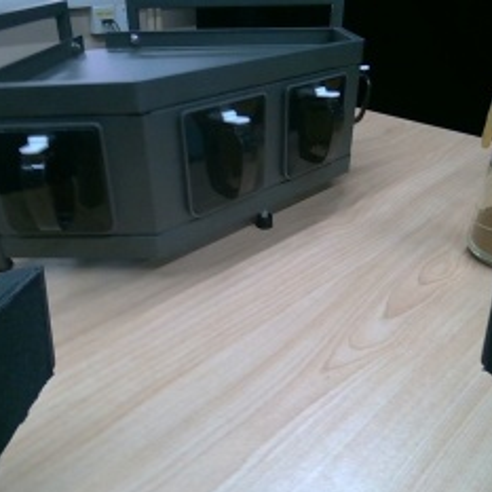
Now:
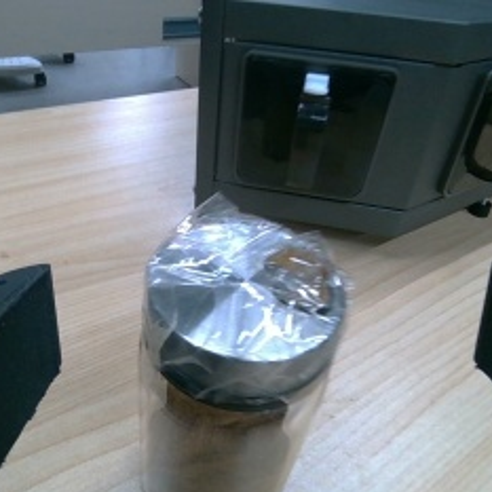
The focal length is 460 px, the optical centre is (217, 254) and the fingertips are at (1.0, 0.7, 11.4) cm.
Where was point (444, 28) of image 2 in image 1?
[121, 87]
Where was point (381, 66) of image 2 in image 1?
[86, 123]
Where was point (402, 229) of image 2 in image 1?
[169, 250]
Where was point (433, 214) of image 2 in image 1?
[202, 233]
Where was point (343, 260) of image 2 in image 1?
[119, 286]
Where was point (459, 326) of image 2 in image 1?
[208, 323]
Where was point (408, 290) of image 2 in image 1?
[172, 302]
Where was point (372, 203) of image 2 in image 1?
[128, 233]
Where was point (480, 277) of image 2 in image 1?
[242, 281]
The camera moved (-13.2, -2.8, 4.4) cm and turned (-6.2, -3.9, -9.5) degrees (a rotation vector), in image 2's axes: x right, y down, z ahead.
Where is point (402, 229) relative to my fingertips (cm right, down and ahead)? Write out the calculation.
In image 1: (169, 250)
Lens distortion: small
Without the rotation = (169, 250) rotated by (6.2, 3.9, 9.5) degrees = (206, 195)
Disparity in x = 206 − 402 = -196 px
Pixels from centre = 206 − 217 = -11 px
Depth = (focal length × move right − pixels from centre × move ahead) ÷ disparity = (460 × (-13.2) − (-11) × 4.4) ÷ (-196) = (-6072 − (-48.4)) ÷ (-196) = -6023.6 ÷ (-196) = 30.7 cm
Right of the camera = (x − centre x) × depth ÷ focal length = (402 − 217) × 30.7 ÷ 460 = 12.3 cm
Down from the camera = (y − centre y) × depth ÷ focal length = (229 − 254) × 30.7 ÷ 460 = -1.7 cm
From the fingertips = (right, down, depth) − fingertips = (12.3, -1.7, 30.7) − (1.0, 0.7, 11.4) = (11.3, -2.4, 19.3) cm
Between the fingers? no
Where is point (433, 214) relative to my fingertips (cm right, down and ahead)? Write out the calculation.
In image 1: (202, 233)
Lens distortion: small
Without the rotation = (202, 233) rotated by (6.2, 3.9, 9.5) degrees = (241, 183)
Disparity in x = 241 − 433 = -192 px
Pixels from centre = 241 − 217 = 24 px
Depth = (focal length × move right − pixels from centre × move ahead) ÷ disparity = (460 × (-13.2) − 24 × 4.4) ÷ (-192) = (-6072 − 105.6) ÷ (-192) = -6177.6 ÷ (-192) = 32.2 cm
Right of the camera = (x − centre x) × depth ÷ focal length = (433 − 217) × 32.2 ÷ 460 = 15.1 cm
Down from the camera = (y − centre y) × depth ÷ focal length = (214 − 254) × 32.2 ÷ 460 = -2.8 cm
From the fingertips = (right, down, depth) − fingertips = (15.1, -2.8, 32.2) − (1.0, 0.7, 11.4) = (14.1, -3.5, 20.8) cm
Between the fingers? no
